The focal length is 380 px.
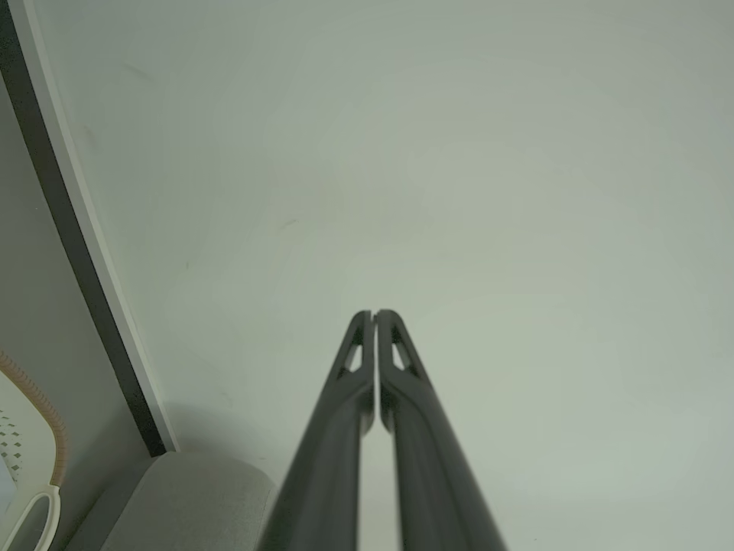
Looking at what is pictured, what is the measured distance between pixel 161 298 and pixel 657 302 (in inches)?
31.31

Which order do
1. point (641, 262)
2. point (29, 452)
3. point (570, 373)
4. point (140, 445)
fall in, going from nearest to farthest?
point (29, 452)
point (641, 262)
point (570, 373)
point (140, 445)

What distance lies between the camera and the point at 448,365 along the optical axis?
630 millimetres

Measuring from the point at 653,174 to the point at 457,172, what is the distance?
0.796ft

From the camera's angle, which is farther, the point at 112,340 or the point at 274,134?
the point at 112,340

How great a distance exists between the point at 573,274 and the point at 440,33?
0.370m

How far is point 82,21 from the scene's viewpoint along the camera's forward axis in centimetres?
41.9

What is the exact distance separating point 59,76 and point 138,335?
44.4 centimetres

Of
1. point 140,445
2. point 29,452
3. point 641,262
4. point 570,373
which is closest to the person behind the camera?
point 29,452

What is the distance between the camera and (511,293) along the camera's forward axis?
1.871 feet

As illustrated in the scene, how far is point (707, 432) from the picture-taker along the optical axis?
26.88 inches

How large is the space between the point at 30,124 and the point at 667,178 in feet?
2.771

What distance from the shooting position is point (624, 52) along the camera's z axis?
401 mm

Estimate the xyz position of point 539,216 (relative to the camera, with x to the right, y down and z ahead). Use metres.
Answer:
(0.236, -0.082, 0.512)

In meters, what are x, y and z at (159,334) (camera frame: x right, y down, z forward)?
(-0.387, 0.109, 0.690)

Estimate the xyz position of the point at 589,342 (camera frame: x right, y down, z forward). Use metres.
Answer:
(0.357, 0.108, 0.603)

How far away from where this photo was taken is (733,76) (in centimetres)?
38.2

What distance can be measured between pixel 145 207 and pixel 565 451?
33.46 inches

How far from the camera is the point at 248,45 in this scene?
1.404 feet

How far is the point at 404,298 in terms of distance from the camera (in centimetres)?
60.8

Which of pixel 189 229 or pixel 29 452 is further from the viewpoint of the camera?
pixel 189 229

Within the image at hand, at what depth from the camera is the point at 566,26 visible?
1.315 feet
